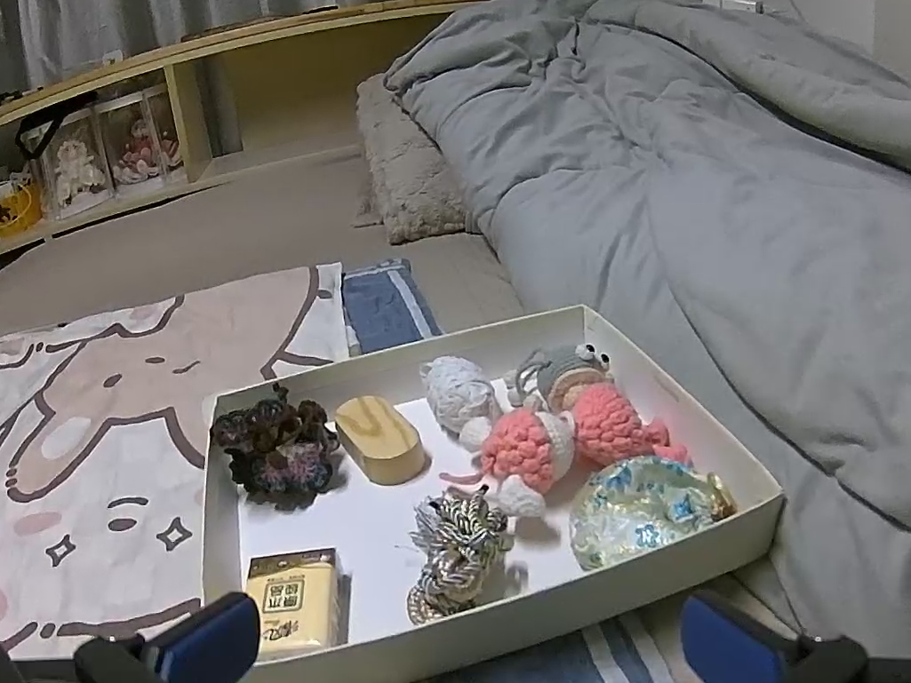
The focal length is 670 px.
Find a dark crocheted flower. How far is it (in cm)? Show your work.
Location: (276, 448)
Opposite edges: (256, 402), (310, 502)
Span in the image = √((310 − 256)² + (502 − 402)²) = 114 px
Real span ≈ 8.0 cm
Depth = focal length × real span ÷ span in the image = 670 × 8.0 ÷ 114 = 47.0 cm
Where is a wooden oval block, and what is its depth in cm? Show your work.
Location: (379, 447)
Opposite edges: (350, 456), (411, 423)
Span in the image = √((411 − 350)² + (456 − 423)²) = 69 px
Real span ≈ 4.9 cm
Depth = focal length × real span ÷ span in the image = 670 × 4.9 ÷ 69 = 47.6 cm
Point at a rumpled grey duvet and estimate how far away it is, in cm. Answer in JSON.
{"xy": [861, 261], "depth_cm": 36.5}
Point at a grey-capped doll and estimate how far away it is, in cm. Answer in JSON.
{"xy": [555, 369], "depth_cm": 47.9}
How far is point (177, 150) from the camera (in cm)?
115.4
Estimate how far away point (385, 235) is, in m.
0.92
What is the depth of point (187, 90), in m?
1.10
